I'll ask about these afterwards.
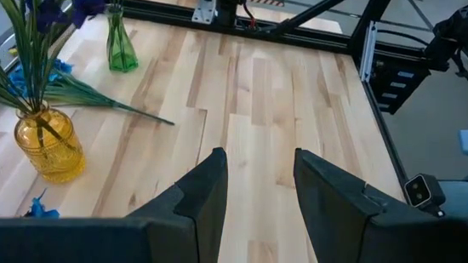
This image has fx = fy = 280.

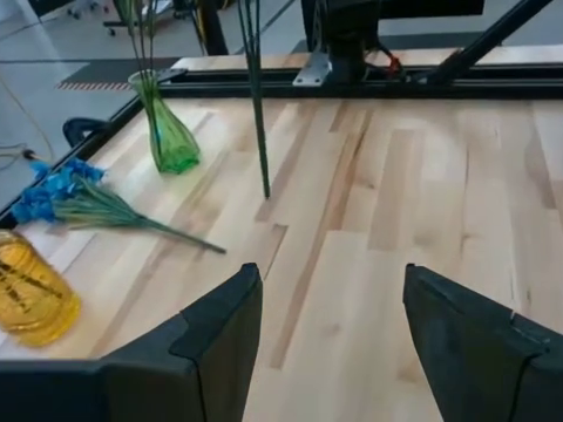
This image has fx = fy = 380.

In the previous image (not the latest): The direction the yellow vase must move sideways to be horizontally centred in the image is right.
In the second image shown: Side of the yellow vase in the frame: left.
